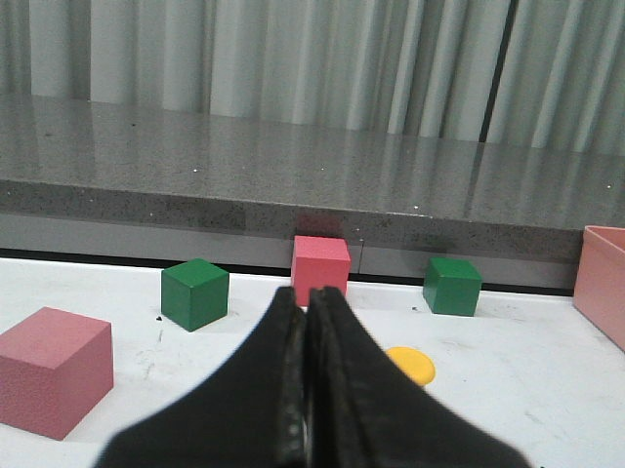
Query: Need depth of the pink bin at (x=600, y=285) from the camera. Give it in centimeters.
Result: About 54.3 centimeters from the camera.
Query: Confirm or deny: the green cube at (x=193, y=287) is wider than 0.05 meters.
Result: yes
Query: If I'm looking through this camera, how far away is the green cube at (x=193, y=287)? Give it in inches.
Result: It's 17.6 inches away.
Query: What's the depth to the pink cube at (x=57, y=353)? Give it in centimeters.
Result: The camera is 31.9 centimeters from the pink cube at (x=57, y=353).
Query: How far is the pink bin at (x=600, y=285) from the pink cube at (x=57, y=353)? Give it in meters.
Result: About 0.540 meters.
